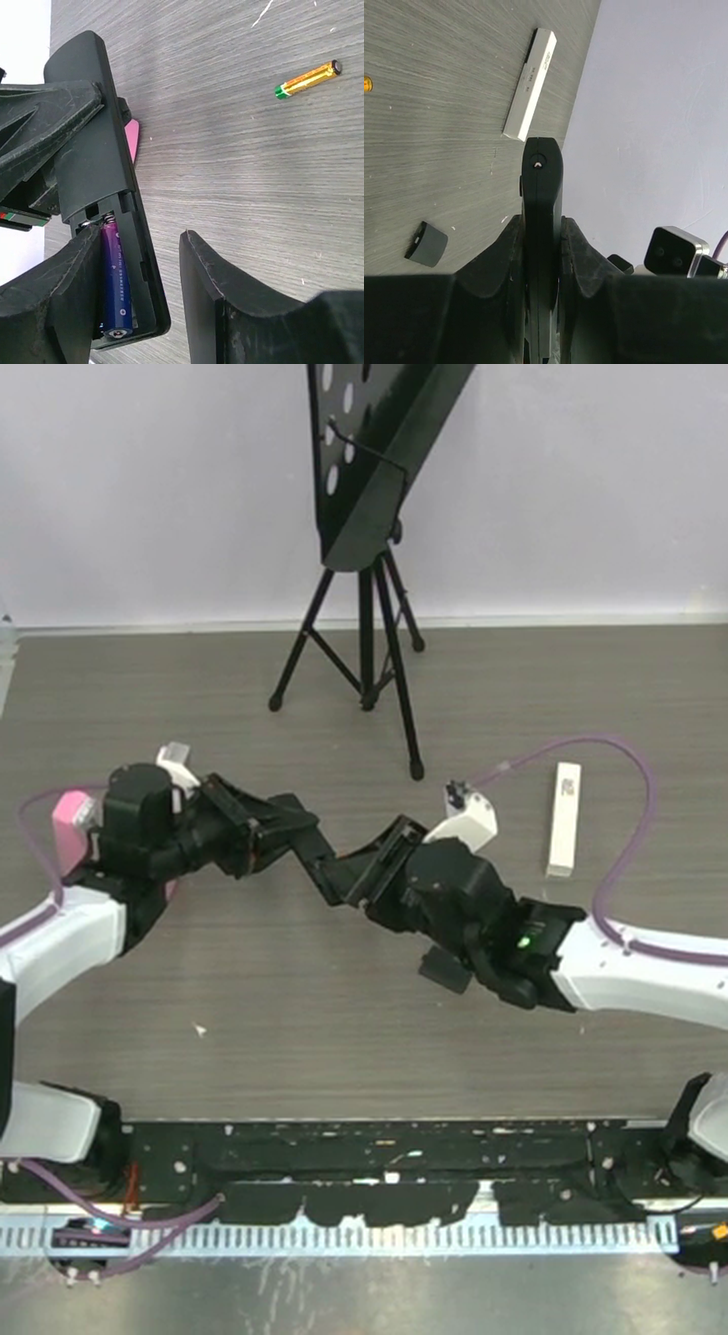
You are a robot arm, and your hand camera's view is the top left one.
Operator: Left or right of the gripper: the remote located at x=113, y=156?
Robot: left
Operator: If the hand keeps moving straight where it points, how far until the fingertips are level with the remote located at x=113, y=156?
Robot: 1.0in
Operator: What distance is the orange-yellow battery located at x=308, y=79 from the robot's fingertips?
Robot: 6.6in
Operator: fingers to the purple battery located at x=117, y=279 how far
Robot: 1.0in
